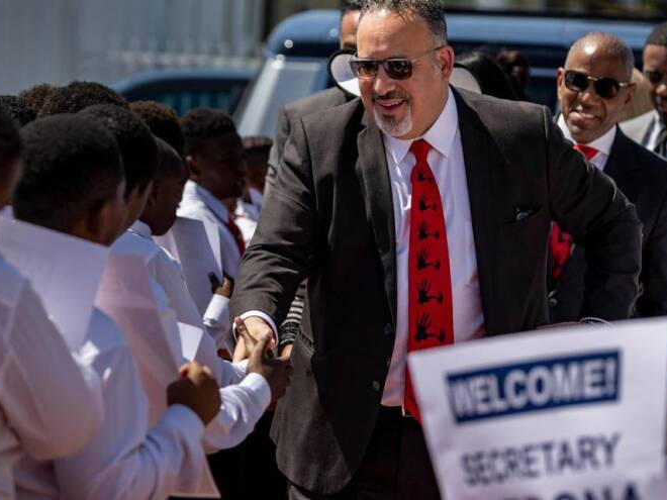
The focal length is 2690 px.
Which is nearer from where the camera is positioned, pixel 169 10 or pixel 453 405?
pixel 453 405

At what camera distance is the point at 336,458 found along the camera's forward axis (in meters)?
8.16

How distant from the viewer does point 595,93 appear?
10951 mm

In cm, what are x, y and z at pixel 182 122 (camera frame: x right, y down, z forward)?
(-70, -59, 1245)

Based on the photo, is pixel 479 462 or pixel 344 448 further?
pixel 344 448

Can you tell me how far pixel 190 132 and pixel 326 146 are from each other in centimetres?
429

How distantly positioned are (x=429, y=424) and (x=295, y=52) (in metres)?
10.4

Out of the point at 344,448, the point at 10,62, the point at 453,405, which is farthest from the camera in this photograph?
the point at 10,62

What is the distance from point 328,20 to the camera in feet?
51.1

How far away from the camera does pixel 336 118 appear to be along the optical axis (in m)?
8.43

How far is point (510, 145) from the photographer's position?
8.27 m

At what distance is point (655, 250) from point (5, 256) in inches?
195

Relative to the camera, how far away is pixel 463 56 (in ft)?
40.7

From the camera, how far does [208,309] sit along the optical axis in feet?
31.9

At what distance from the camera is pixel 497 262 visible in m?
8.08

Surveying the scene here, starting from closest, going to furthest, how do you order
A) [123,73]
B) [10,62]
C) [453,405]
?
[453,405] → [10,62] → [123,73]

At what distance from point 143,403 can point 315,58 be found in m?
9.47

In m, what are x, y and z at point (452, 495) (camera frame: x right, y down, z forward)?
(0.22, 0.45, 4.96)

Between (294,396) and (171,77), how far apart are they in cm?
1192

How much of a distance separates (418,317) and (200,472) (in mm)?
2091

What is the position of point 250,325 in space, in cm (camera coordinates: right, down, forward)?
(-24, 21, 759)

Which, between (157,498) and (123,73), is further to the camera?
(123,73)

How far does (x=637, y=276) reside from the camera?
8613 millimetres
